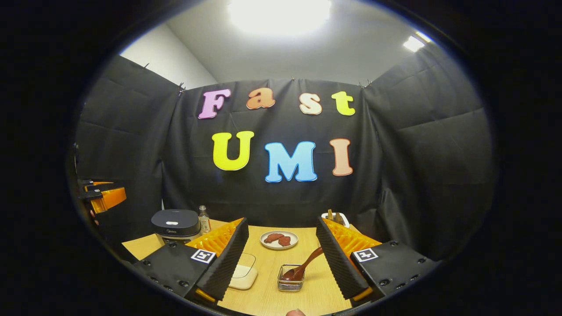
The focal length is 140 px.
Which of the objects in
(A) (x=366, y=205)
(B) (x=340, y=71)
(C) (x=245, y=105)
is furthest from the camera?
(B) (x=340, y=71)

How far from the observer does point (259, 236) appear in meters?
0.699

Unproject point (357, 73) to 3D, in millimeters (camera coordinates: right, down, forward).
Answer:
(1463, -1919, 1911)

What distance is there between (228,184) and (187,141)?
0.567 metres

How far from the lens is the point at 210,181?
0.956m

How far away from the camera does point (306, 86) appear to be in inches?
44.45

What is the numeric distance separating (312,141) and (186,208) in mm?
1210

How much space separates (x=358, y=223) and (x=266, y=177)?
85.9 cm

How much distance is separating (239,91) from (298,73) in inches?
73.84

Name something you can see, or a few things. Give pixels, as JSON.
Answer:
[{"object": "wooden bench", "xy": [264, 289]}]

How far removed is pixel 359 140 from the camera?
1.021 m

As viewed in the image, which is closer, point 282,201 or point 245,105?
point 282,201

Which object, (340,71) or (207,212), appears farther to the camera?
(340,71)

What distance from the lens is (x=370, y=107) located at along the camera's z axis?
1001 mm

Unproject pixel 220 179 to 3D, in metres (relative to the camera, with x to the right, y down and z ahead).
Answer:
(-0.463, 0.162, 0.964)

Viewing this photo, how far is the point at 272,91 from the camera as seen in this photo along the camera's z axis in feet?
3.619

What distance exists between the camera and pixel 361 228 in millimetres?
869

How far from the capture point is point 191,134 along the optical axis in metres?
0.999
